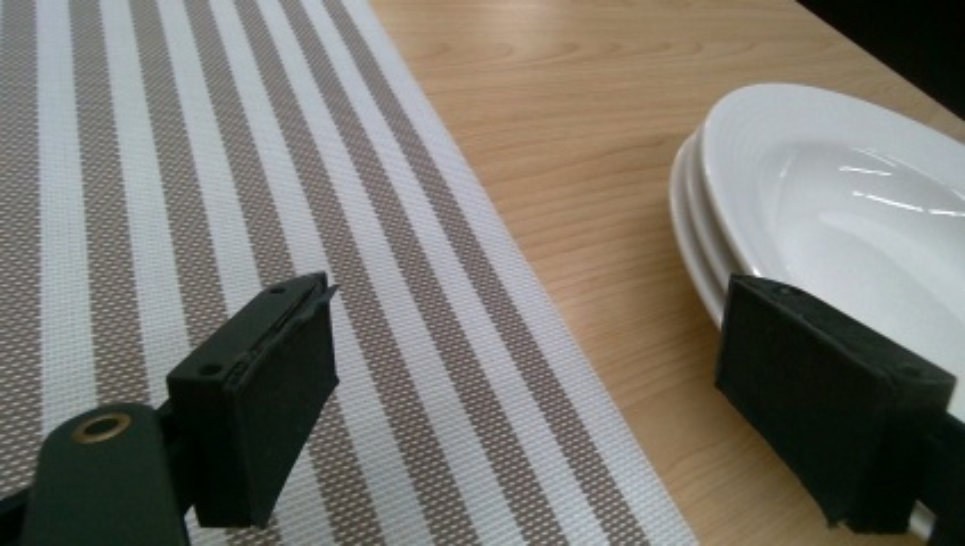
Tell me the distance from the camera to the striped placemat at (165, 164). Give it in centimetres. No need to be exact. 18
